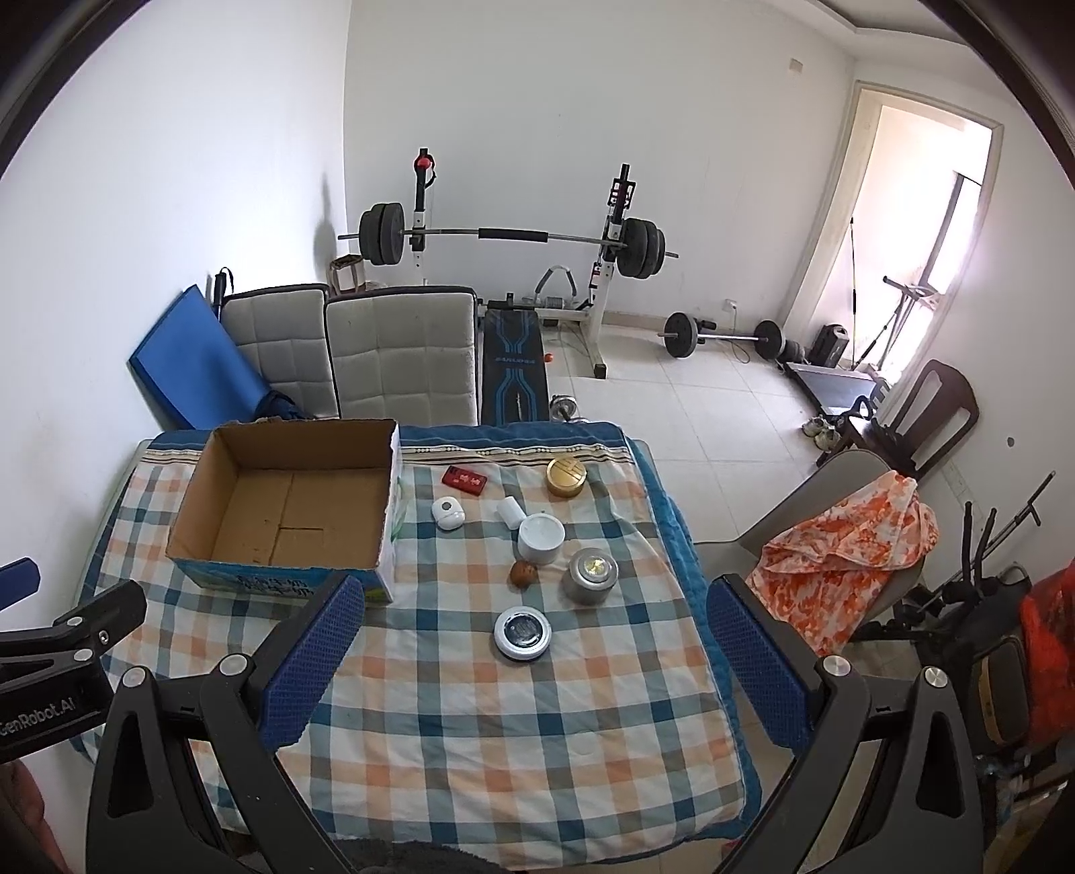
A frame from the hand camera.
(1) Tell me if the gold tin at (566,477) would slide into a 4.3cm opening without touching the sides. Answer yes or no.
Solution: no
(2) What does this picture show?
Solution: A robot gripper's view of a table with a checked cloth, an open cardboard box and several small objects, in a white-walled room with barbells and other exercise equipment.
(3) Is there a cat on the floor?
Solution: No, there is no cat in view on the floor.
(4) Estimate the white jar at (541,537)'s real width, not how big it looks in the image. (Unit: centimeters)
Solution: 5.7cm
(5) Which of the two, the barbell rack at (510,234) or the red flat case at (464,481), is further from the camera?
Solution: the barbell rack
